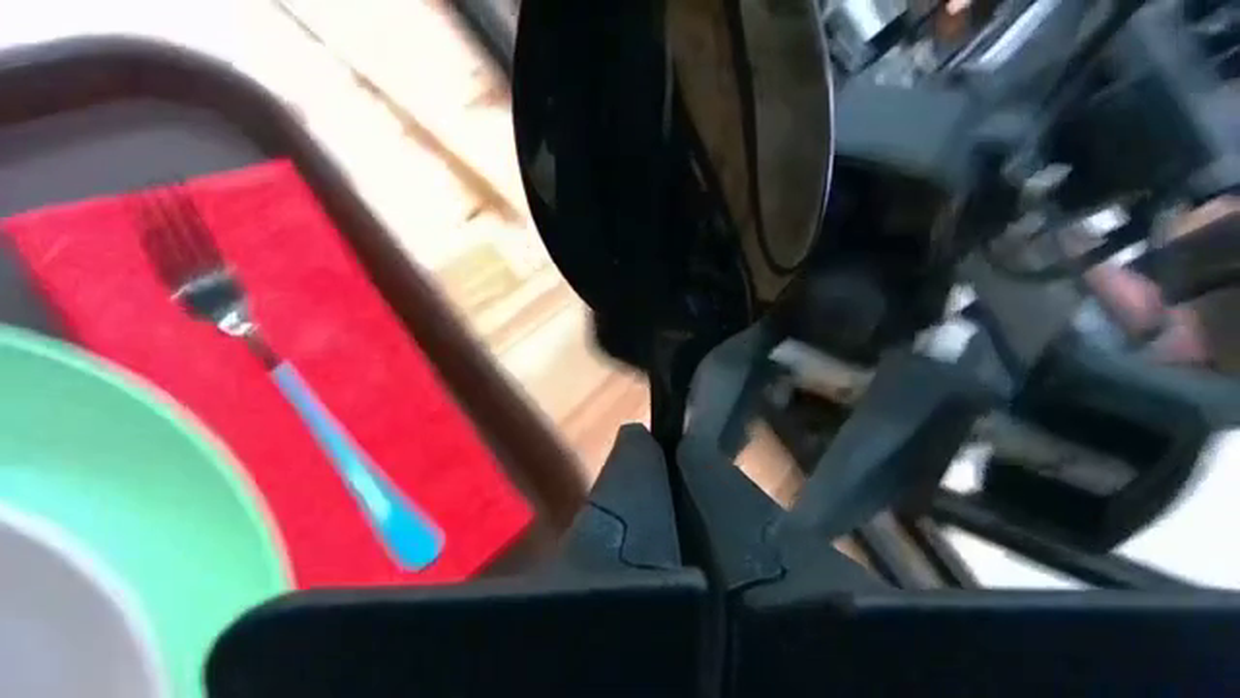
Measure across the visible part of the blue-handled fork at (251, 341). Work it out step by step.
True size ≈ 20.9 cm
Edge pixels: (143, 199), (422, 567)
Size in the image = √((422 - 143)² + (567 - 199)²) = 462 px
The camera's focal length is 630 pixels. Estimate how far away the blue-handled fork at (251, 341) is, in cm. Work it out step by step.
Depth = focal length · true size / size in the image = 630 · 20.9 / 462 = 28.5 cm
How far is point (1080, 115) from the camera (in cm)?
19.9
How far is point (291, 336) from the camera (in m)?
0.297
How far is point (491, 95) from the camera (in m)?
0.447
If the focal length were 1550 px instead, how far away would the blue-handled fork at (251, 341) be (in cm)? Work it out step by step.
Depth = focal length · true size / size in the image = 1550 · 20.9 / 462 = 70.1 cm
